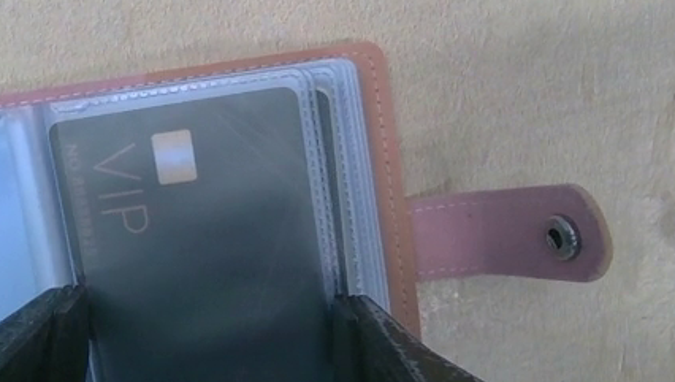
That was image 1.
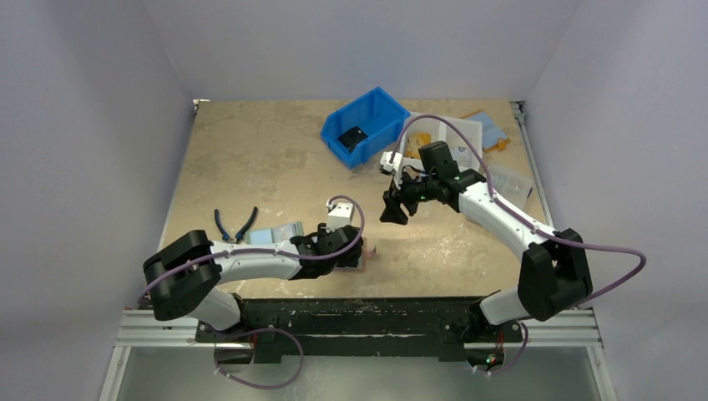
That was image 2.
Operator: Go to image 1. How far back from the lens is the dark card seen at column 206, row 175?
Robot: The dark card seen at column 206, row 175 appears at a camera distance of 0.14 metres.
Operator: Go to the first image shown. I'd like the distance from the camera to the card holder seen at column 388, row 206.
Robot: The distance between the lens and the card holder seen at column 388, row 206 is 0.17 metres.
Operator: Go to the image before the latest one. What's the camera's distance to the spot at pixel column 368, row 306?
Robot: Relative to the camera, the spot at pixel column 368, row 306 sits at a depth of 0.13 metres.
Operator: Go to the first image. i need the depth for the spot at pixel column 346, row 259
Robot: The estimated depth of the spot at pixel column 346, row 259 from the camera is 0.16 metres.
